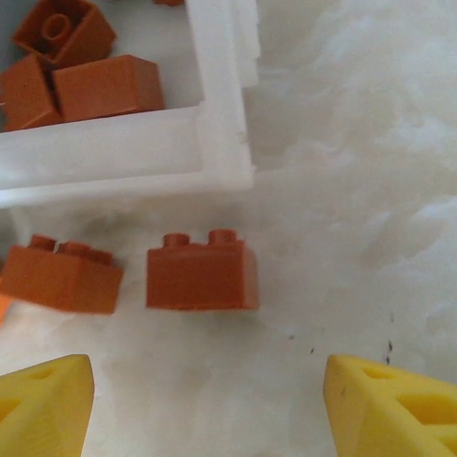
Operator: Should the camera swing left or right to bring the orange-brown brick at (74, 278) toward the centre of the view?
Robot: Left
Operator: If a zoomed-in crop is centered on the orange-brown lego at (192, 276) and I want it on the orange-brown brick at (74, 278) instead, which way do I slide the crop, right or left?
Robot: Left
